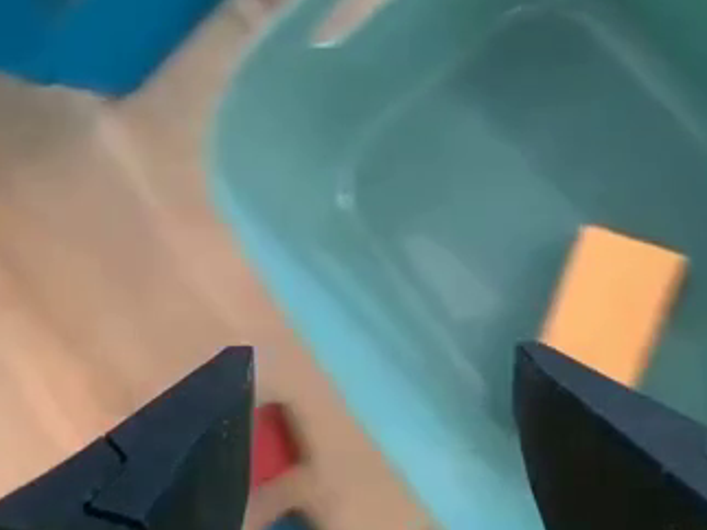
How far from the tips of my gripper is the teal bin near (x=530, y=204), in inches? 6 inches
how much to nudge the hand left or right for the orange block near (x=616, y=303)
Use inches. right: 3 inches
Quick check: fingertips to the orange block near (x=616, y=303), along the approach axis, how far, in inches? 4 inches
